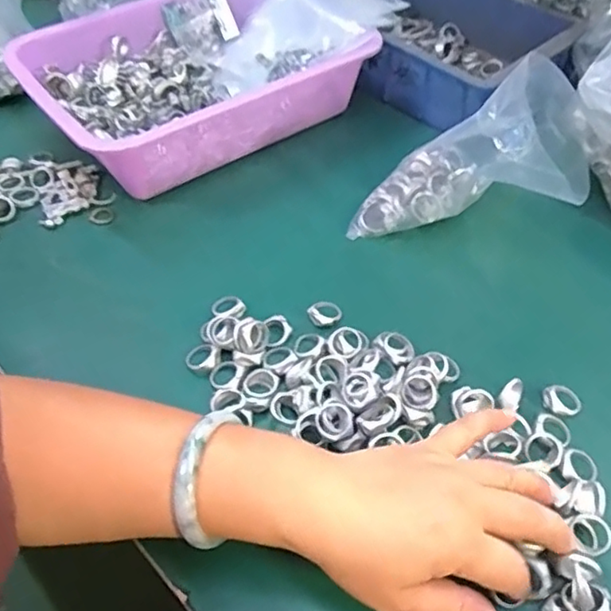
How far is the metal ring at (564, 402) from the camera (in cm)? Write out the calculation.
Edge pixels: (542, 402), (581, 402)
True size: about 2.6 cm
Size in the image = 581 - 542 = 39 px
Focal length: about 600 px
Depth = focal length * true size / size in the image = 600 * 2.6 / 39 = 40.0 cm
